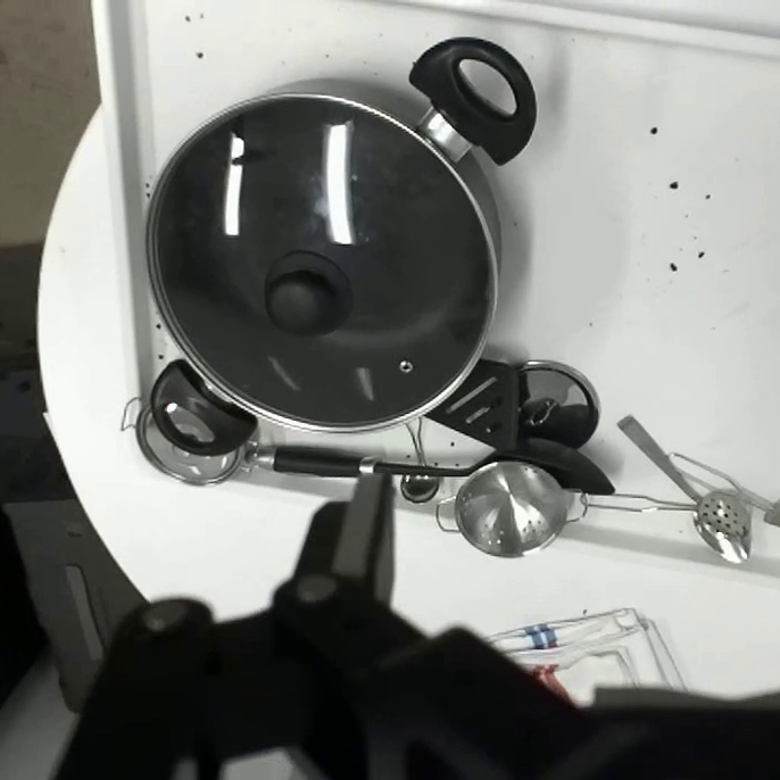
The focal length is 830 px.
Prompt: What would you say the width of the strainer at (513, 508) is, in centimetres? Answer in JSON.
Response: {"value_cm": 8.7}

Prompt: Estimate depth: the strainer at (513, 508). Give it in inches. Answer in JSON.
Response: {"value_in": 27.4}

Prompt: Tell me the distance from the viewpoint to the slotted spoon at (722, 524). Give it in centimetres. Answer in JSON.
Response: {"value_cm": 70.7}

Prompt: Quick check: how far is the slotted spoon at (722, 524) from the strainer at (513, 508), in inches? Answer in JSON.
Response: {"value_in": 7.0}

